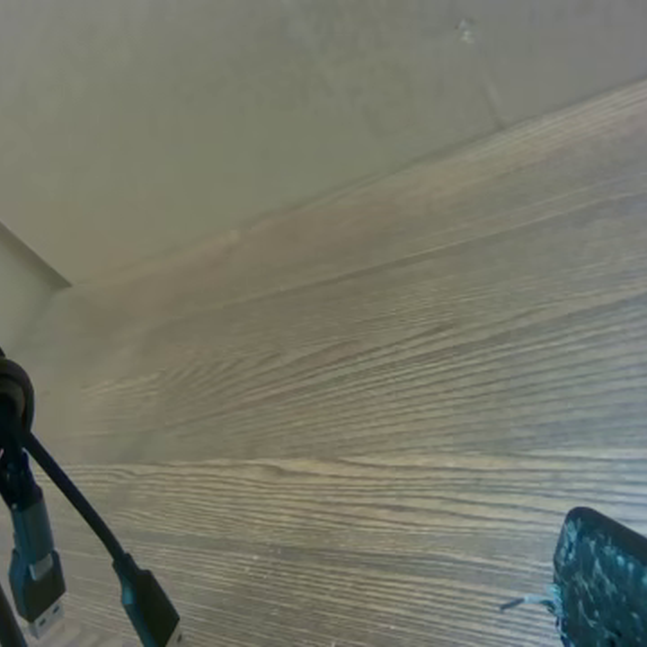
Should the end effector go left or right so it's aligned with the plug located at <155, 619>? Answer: Left.
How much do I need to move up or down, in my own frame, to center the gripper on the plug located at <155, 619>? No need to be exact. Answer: Down by 104 mm.
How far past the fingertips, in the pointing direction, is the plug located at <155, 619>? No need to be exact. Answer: About 66 mm.
